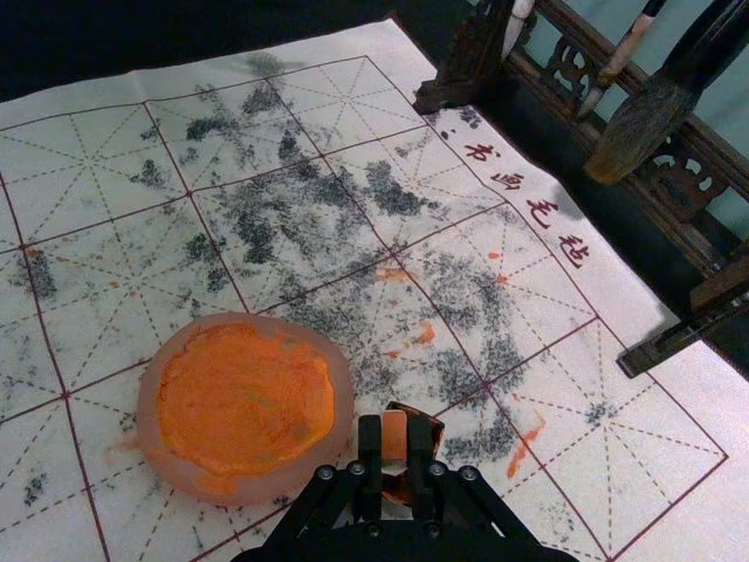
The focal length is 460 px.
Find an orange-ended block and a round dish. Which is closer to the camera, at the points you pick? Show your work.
Orange-ended block: pixel (396, 436), depth ≈ 15.2 cm
Round dish: pixel (245, 403), depth ≈ 21.5 cm
Depths: 15.2 < 21.5
Closer to the camera: orange-ended block
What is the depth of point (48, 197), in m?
0.286
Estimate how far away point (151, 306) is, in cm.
25.9
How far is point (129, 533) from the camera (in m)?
0.200
